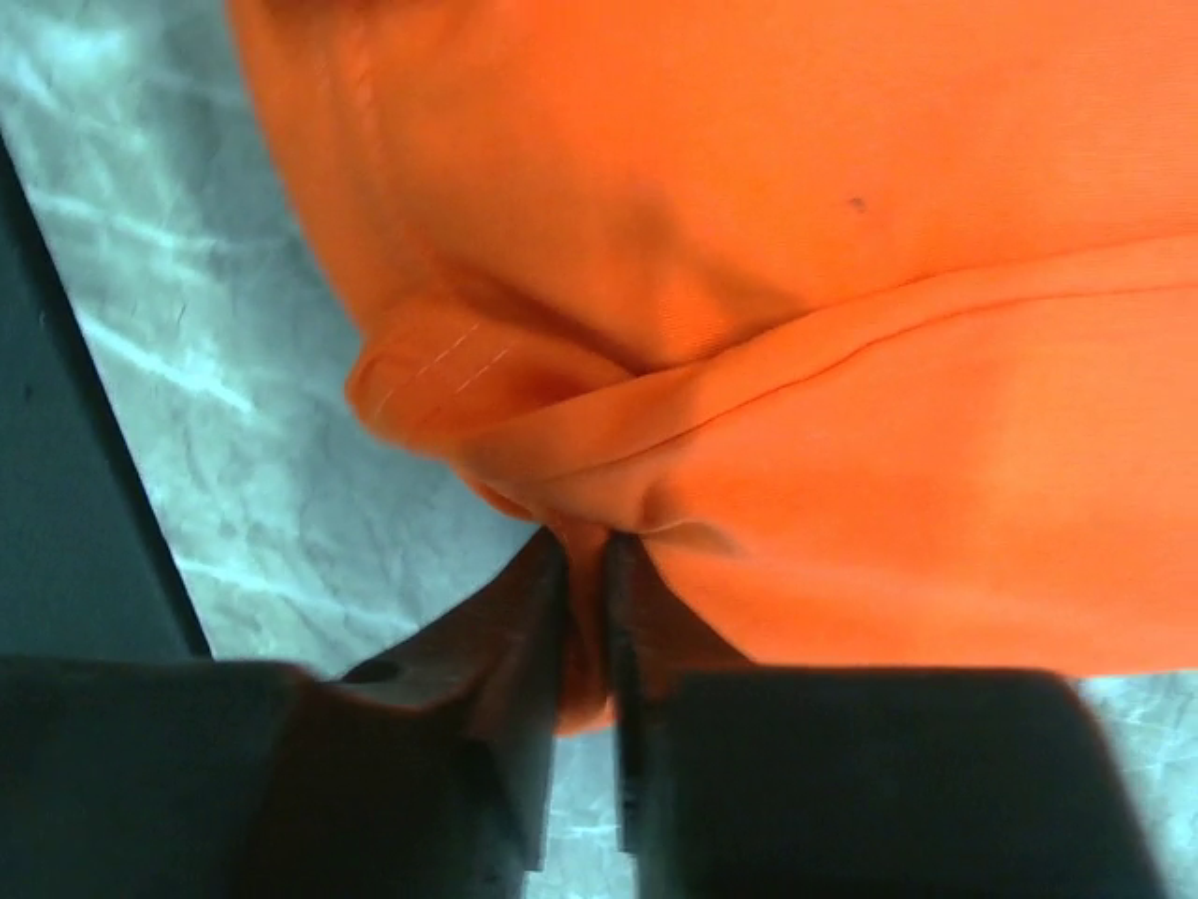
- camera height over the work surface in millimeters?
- 124 mm
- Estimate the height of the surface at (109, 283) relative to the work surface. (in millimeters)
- 0 mm
